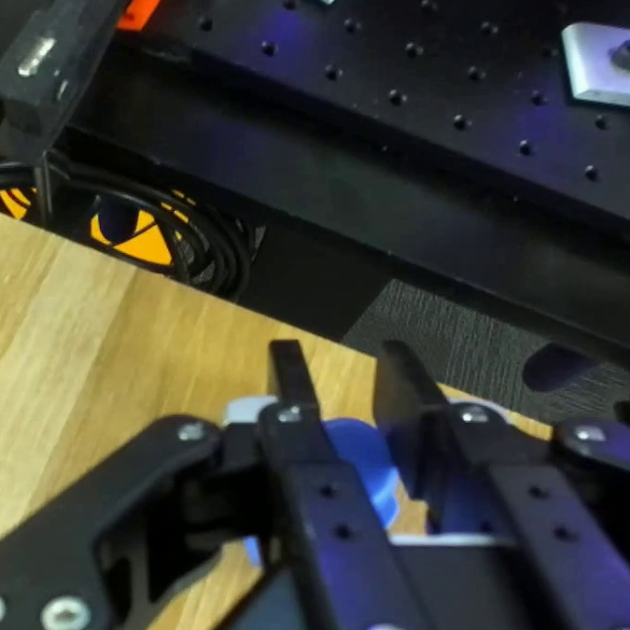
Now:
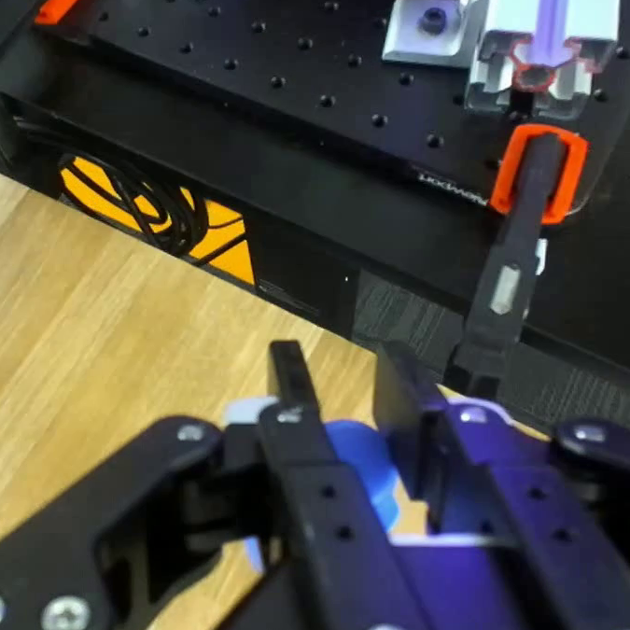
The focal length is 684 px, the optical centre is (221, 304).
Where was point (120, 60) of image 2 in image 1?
[234, 84]
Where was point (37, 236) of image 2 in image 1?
[167, 336]
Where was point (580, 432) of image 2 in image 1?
on the gripper
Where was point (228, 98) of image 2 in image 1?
[396, 141]
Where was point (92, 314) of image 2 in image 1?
hidden
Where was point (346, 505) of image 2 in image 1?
on the gripper
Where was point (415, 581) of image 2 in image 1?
on the gripper
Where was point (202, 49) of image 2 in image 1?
[352, 75]
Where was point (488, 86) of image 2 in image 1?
out of view
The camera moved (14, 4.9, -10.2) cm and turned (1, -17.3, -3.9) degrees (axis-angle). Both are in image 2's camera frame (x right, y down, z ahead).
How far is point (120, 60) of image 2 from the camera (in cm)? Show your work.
In image 1: (234, 84)
Lens distortion: small
Corrected for the turn = (234, 84) rotated by (-1, 17.3, 3.9) degrees = (463, 94)
Disparity in x = 463 - 120 = 343 px
Pixels from centre = 463 - 221 = 242 px
Depth = (focal length * move right - pixels from centre * move ahead) / disparity = (684 * 14 - 242 * (-10.2)) / 343 = (9576 - (-2468.4)) / 343 = 12044.4 / 343 = 35.1 cm
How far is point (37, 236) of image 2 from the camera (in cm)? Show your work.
In image 1: (167, 336)
Lens distortion: small
Corrected for the turn = (167, 336) rotated by (-1, 17.3, 3.9) degrees = (374, 352)
Disparity in x = 374 - 37 = 337 px
Pixels from centre = 374 - 221 = 153 px
Depth = (focal length * move right - pixels from centre * move ahead) / disparity = (684 * 14 - 153 * (-10.2)) / 337 = (9576 - (-1560.6)) / 337 = 11136.6 / 337 = 33.0 cm
